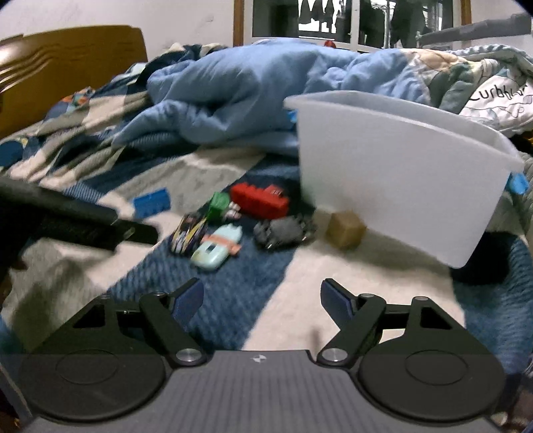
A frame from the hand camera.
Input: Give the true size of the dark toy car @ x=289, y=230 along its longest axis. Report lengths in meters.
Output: Somewhere around 0.07 m.
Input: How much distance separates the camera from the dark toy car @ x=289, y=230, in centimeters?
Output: Depth: 25 cm.
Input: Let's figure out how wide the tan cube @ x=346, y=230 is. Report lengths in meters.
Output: It measures about 0.04 m.
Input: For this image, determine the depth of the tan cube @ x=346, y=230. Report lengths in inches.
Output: About 9 in from the camera.
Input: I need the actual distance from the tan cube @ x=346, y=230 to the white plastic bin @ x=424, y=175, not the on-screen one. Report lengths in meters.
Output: 0.10 m or so.
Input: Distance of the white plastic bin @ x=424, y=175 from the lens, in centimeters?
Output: Roughly 19 cm from the viewpoint.
